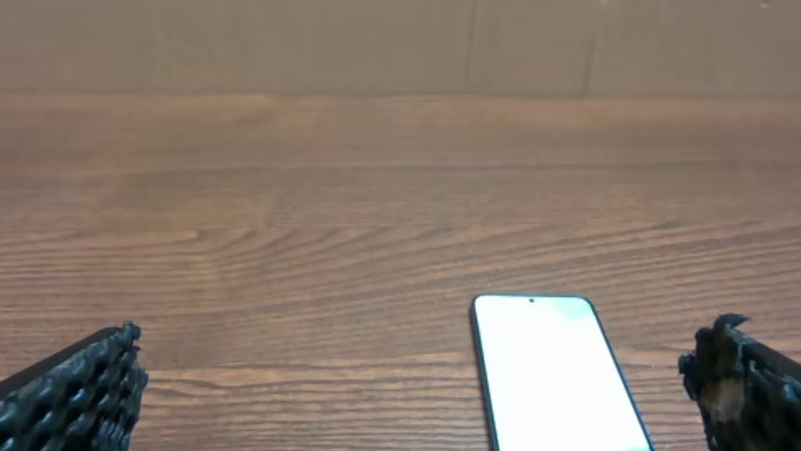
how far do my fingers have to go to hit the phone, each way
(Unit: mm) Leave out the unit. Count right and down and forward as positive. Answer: (+82, +161, +117)
